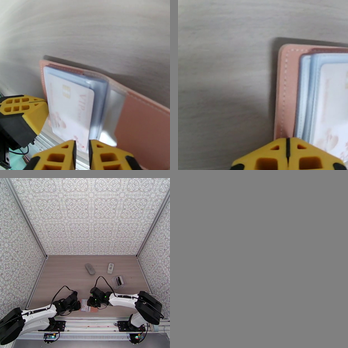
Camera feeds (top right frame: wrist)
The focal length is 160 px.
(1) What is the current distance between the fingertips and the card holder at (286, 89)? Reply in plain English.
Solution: Straight-line range from the fingertips to the card holder at (286, 89): 3.7 centimetres.
